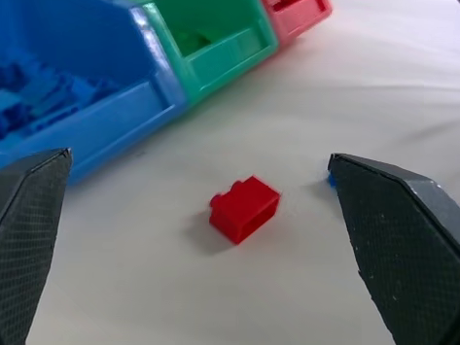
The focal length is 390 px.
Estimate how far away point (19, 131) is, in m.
0.213
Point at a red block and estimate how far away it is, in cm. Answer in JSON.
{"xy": [244, 209], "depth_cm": 19.4}
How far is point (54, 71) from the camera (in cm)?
29.2
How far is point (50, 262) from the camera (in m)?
0.085
